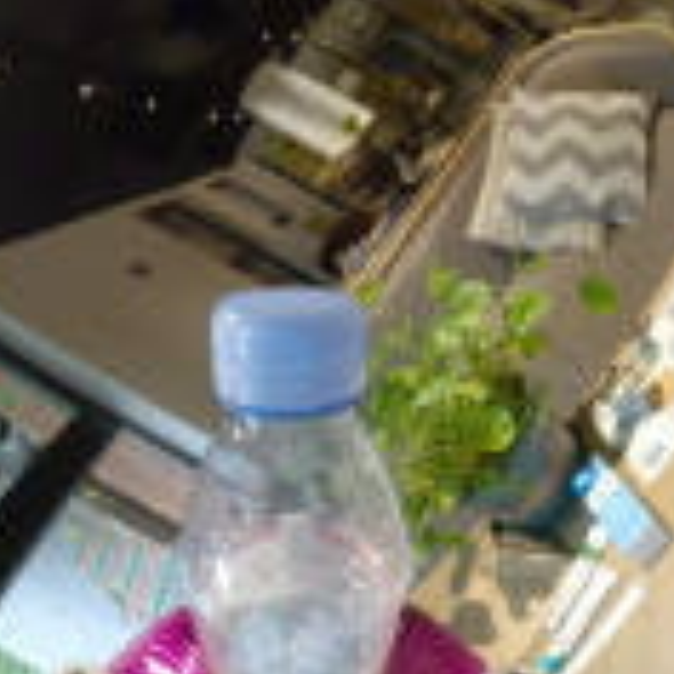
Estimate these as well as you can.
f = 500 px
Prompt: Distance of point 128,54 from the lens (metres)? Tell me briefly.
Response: Looks like 2.77 m.

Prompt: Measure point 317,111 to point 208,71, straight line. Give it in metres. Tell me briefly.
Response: Just about 1.22 m.

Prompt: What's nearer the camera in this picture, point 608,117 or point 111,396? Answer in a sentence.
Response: That would be point 608,117.

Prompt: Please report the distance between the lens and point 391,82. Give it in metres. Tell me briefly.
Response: 5.46 m or so.

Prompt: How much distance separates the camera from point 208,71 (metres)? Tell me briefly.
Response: Looks like 4.01 m.

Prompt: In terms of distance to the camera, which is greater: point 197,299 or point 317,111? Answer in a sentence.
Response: Point 317,111, it's more distant.

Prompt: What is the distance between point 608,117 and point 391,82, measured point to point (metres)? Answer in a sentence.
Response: It's about 5.12 m.

